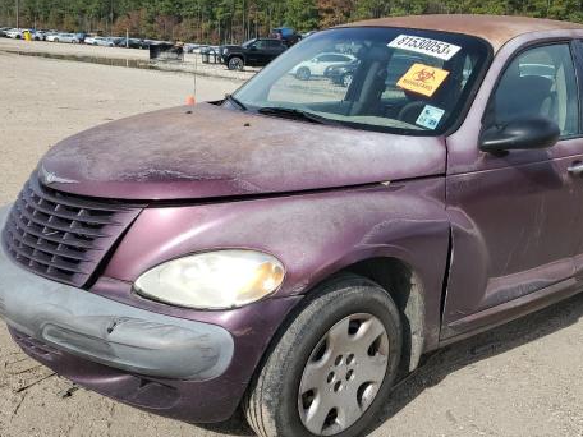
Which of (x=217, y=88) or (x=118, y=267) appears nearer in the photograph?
(x=118, y=267)

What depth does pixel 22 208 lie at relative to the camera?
302cm

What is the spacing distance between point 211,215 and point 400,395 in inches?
59.7

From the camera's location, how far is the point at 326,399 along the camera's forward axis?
2763 millimetres

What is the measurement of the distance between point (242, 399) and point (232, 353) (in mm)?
301

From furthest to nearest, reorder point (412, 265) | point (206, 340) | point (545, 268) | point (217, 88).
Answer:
point (217, 88) → point (545, 268) → point (412, 265) → point (206, 340)

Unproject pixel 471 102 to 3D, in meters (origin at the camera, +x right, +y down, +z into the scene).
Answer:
(0.85, -0.55, 3.26)

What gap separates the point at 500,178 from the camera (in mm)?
3276

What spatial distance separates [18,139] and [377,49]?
766 cm

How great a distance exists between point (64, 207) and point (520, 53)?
7.74 ft

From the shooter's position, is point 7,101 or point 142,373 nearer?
point 142,373

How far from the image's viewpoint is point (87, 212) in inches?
103

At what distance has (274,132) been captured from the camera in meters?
3.13

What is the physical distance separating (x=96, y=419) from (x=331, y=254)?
52.6 inches

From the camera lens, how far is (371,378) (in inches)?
115

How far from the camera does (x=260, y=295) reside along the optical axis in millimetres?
2446

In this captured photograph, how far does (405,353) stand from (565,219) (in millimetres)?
1282

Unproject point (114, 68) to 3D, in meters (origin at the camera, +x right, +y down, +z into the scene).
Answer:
(-8.11, -6.89, 32.26)

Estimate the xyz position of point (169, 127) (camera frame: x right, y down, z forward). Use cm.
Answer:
(-57, -43, 328)

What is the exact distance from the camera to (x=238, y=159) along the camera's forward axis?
9.00ft

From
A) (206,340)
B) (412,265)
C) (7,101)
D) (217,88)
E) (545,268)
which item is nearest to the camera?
(206,340)

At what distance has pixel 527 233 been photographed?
3.48 meters
